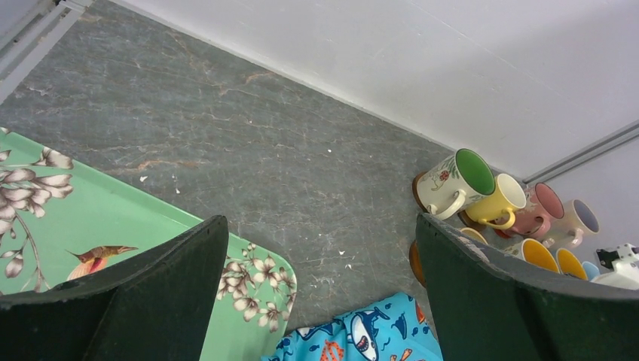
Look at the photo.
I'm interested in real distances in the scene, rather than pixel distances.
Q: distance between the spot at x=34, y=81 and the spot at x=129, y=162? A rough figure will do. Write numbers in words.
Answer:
one hundred sixty-nine millimetres
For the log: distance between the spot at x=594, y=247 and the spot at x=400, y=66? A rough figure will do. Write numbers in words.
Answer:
six hundred thirty-seven millimetres
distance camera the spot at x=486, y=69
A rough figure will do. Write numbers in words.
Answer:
six hundred sixty-nine millimetres
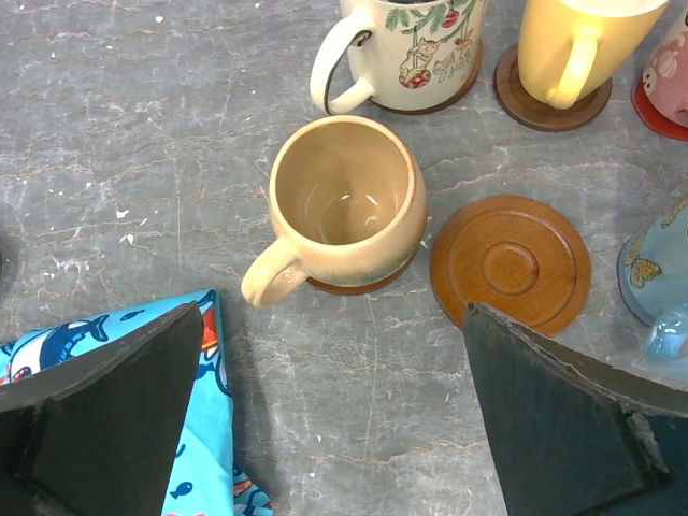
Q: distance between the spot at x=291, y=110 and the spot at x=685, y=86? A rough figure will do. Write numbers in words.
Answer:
two hundred eighty-eight millimetres
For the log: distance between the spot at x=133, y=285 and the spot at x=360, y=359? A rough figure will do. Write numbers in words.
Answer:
one hundred ninety-one millimetres
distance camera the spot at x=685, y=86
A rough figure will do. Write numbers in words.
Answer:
three hundred fifteen millimetres
